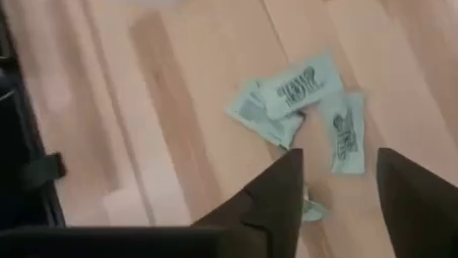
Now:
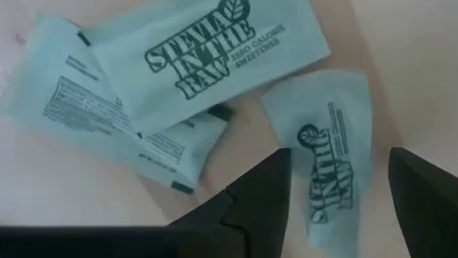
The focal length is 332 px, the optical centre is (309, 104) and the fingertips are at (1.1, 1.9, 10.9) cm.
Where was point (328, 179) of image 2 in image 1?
[345, 140]
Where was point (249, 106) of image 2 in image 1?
[312, 112]
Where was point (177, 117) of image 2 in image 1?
[285, 113]
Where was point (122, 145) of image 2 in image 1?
[262, 128]
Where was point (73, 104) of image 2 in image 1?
[249, 110]
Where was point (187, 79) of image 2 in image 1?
[290, 98]
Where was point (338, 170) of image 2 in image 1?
[349, 135]
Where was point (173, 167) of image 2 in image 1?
[280, 138]
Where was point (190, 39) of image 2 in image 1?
[292, 84]
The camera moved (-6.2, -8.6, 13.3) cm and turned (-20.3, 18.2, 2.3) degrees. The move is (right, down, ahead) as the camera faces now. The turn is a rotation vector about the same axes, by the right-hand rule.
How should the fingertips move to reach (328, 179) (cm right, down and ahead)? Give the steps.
Same point in image 1: (345, 140)
Lens distortion: small
With the camera's turn undone = (345, 140) rotated by (20.3, -18.2, -2.3) degrees = (236, 20)
Parallax in y = 20 − 179 = -159 px
Pixels from centre = 20 − 104 = -84 px
Depth = (focal length × move down − pixels from centre × move ahead) ÷ parallax = (332 × (-8.6) − (-84) × 13.3) ÷ (-159) = (-2855.2 − (-1117.2)) ÷ (-159) = -1738 ÷ (-159) = 10.9 cm
Right of the camera = (x − centre x) × depth ÷ focal length = (328 − 309) × 10.9 ÷ 332 = 0.6 cm
Down from the camera = (y − centre y) × depth ÷ focal length = (179 − 104) × 10.9 ÷ 332 = 2.5 cm
Offset = (right, down, depth) − fingertips = (0.6, 2.5, 10.9) − (1.1, 1.9, 10.9) = (-0.5, 0.6, 0.0) cm
Between the fingers? yes
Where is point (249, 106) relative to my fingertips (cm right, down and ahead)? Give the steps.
Same point in image 1: (312, 112)
Lens distortion: small
With the camera's turn undone = (312, 112) rotated by (20.3, -18.2, -2.3) degrees = (197, -11)
Parallax in y = -11 − 106 = -117 px
Pixels from centre = -11 − 104 = -115 px
Depth = (focal length × move down − pixels from centre × move ahead) ÷ parallax = (332 × (-8.6) − (-115) × 13.3) ÷ (-117) = (-2855.2 − (-1529.5)) ÷ (-117) = -1325.7 ÷ (-117) = 11.3 cm
Right of the camera = (x − centre x) × depth ÷ focal length = (249 − 309) × 11.3 ÷ 332 = -2.0 cm
Down from the camera = (y − centre y) × depth ÷ focal length = (106 − 104) × 11.3 ÷ 332 = 0.1 cm
Offset = (right, down, depth) − fingertips = (-2.0, 0.1, 11.3) − (1.1, 1.9, 10.9) = (-3.1, -1.8, 0.4) cm
Between the fingers? maybe
